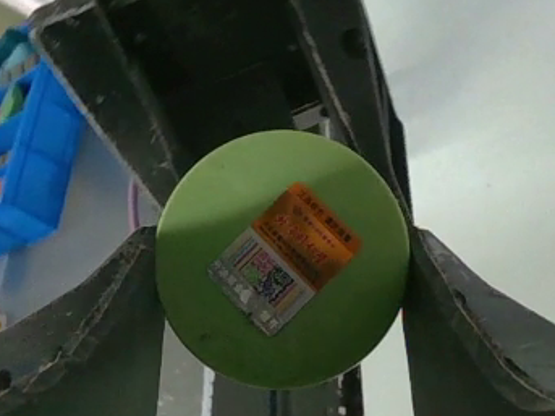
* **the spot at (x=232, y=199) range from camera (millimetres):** 131
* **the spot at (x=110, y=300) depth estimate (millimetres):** 104
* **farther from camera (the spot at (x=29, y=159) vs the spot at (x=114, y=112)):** spot at (x=29, y=159)
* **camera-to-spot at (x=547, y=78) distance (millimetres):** 515
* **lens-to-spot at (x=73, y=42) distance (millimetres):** 194
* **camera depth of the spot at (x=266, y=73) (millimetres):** 234
